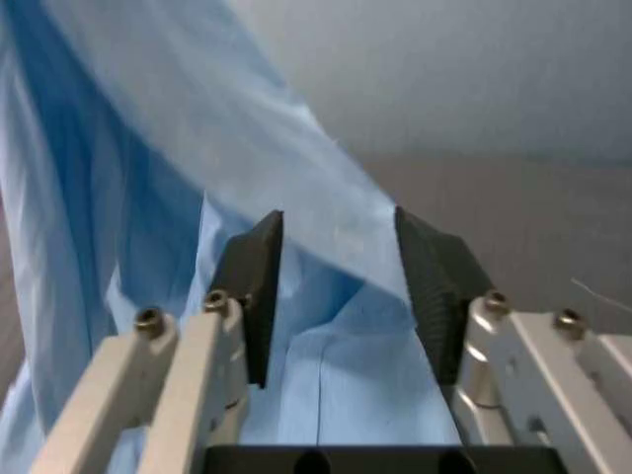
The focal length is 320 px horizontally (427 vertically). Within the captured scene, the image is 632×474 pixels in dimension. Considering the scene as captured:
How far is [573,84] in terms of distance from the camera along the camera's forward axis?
0.40m

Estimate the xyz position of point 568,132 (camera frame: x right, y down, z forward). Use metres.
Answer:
(0.346, -0.107, 0.424)

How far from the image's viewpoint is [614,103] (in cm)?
38.7

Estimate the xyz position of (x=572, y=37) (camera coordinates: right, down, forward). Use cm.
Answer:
(31.9, -18.5, 38.6)

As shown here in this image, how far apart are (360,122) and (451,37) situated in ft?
0.59

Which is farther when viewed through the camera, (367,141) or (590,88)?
(367,141)

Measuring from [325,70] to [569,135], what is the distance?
14.83 inches

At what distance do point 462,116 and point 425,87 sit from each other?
6.7 cm

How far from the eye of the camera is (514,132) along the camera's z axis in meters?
0.46

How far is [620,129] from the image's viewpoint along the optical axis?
39.3 cm

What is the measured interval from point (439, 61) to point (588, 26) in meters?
0.17

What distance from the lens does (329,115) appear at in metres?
0.61

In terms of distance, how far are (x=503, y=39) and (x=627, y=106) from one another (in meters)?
0.15

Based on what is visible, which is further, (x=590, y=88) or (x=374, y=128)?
(x=374, y=128)

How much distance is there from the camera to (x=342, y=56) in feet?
1.80

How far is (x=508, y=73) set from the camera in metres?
0.43

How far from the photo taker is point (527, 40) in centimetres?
40.9

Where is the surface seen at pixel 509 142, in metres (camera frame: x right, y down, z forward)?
(0.293, -0.107, 0.470)

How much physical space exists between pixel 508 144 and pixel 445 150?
89 millimetres

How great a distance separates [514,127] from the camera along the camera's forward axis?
45.7 centimetres
